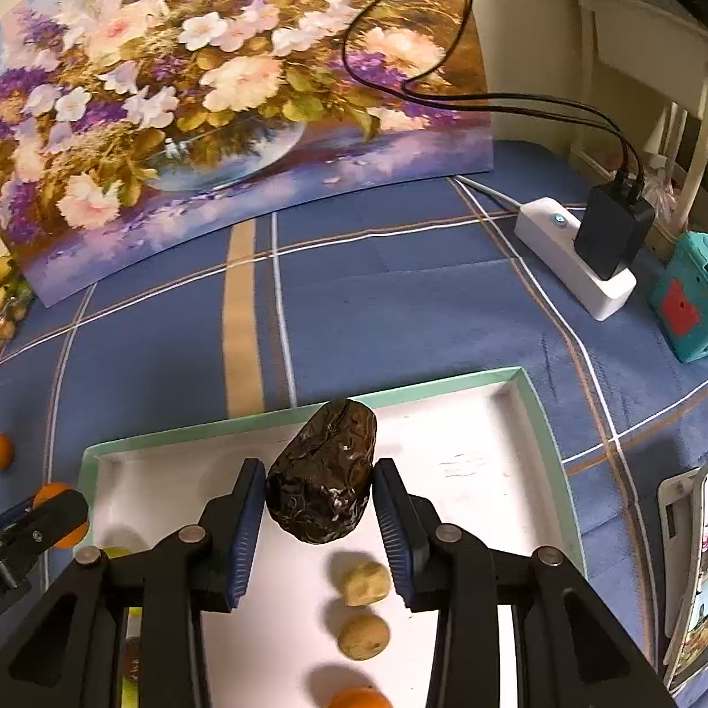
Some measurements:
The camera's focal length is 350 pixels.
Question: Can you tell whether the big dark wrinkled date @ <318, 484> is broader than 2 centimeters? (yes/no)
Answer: yes

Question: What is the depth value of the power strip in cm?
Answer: 22.0 centimeters

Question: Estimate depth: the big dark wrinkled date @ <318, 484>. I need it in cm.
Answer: 10.6 centimeters

